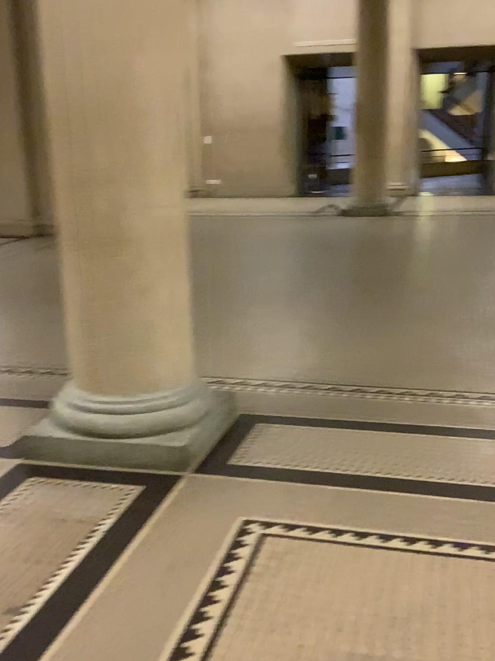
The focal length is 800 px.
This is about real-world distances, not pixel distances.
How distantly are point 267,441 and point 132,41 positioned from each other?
1706 mm

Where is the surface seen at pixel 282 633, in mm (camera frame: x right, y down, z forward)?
(95, 815, 2151)

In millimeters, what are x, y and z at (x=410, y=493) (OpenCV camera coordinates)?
(602, 601, 2943)

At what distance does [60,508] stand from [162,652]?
950 millimetres

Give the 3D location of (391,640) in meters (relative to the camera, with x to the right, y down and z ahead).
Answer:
(0.38, 0.82, 2.10)

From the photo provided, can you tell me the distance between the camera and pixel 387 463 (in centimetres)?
321

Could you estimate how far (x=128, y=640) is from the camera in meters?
2.13

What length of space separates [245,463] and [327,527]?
627mm

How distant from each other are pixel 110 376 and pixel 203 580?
1089mm

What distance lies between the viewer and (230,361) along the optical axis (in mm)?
4609

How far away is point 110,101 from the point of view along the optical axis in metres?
3.01

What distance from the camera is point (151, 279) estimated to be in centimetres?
319

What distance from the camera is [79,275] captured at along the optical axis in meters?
3.19

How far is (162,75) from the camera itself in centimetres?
301

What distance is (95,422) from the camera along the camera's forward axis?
3.26 metres

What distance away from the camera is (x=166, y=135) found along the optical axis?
3.07 metres
